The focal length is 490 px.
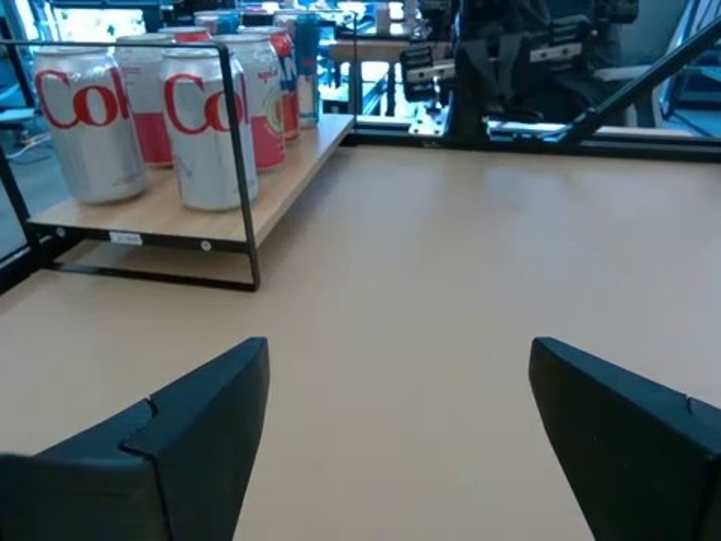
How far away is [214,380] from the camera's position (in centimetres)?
8.1

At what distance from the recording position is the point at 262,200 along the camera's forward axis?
1.438 feet

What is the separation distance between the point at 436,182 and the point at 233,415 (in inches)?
22.11

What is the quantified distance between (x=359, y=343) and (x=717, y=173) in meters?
0.596

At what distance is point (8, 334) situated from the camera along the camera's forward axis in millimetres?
346

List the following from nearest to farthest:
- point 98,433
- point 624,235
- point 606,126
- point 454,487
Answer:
1. point 98,433
2. point 454,487
3. point 624,235
4. point 606,126

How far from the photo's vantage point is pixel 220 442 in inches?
3.03

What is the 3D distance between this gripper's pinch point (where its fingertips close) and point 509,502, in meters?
0.173

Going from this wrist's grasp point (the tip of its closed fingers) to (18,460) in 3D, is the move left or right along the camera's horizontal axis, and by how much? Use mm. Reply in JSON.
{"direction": "left", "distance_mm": 36}

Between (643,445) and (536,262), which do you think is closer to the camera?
(643,445)

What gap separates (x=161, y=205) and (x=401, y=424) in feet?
0.929

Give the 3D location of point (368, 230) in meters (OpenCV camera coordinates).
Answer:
(0.008, -0.040, 0.492)

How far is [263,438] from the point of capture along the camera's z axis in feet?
0.889

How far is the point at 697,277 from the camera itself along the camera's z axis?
0.422m

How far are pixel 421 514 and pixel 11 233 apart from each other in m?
2.592

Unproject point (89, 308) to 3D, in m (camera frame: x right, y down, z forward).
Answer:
(-0.210, 0.030, 0.371)

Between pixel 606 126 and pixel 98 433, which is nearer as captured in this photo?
pixel 98 433

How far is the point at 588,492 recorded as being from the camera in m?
0.085

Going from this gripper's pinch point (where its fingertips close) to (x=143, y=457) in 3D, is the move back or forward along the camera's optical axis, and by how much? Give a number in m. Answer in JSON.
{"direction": "back", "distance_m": 0.052}

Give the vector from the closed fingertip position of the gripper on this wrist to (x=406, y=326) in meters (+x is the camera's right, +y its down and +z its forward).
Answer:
(0.024, 0.021, 0.247)

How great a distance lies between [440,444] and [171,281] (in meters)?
0.259

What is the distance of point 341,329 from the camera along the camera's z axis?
0.354 metres

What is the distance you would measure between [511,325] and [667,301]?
0.458 feet

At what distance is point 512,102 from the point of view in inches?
19.57

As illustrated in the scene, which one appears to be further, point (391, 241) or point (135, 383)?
point (391, 241)

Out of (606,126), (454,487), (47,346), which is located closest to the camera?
(454,487)

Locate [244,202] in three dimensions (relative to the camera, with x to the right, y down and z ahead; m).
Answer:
(-0.086, -0.051, 0.361)
